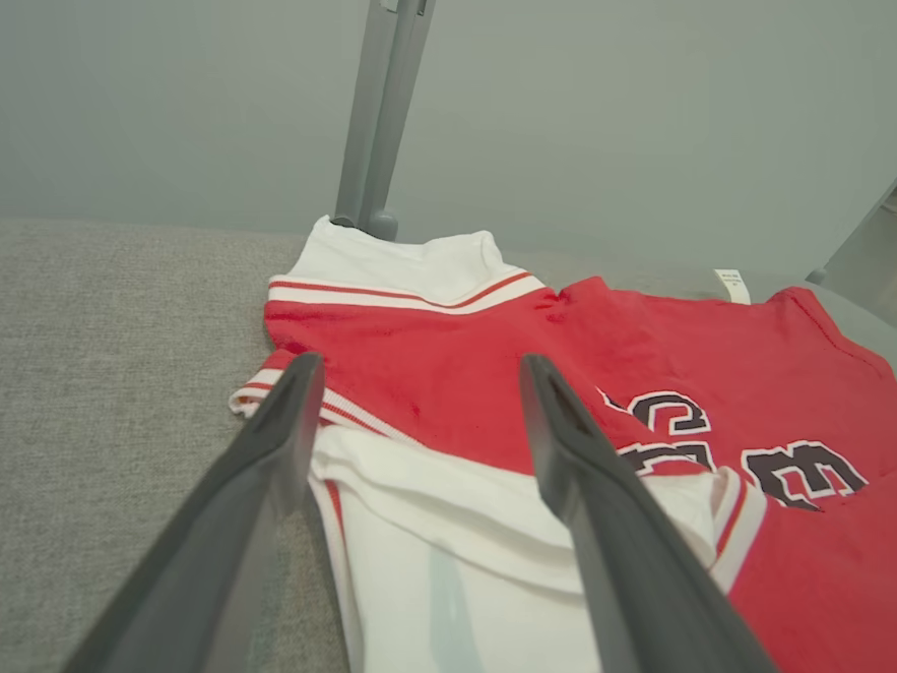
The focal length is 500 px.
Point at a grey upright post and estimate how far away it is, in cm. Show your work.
Location: (381, 106)
Opposite edges: (351, 107), (406, 116)
Size in the image = sqrt((406 - 351)^2 + (116 - 107)^2) = 56 px
Real size ≈ 6.6 cm
Depth = focal length * real size / size in the image = 500 * 6.6 / 56 = 58.9 cm
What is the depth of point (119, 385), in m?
0.177
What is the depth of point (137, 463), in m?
0.156
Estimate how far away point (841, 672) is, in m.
0.151
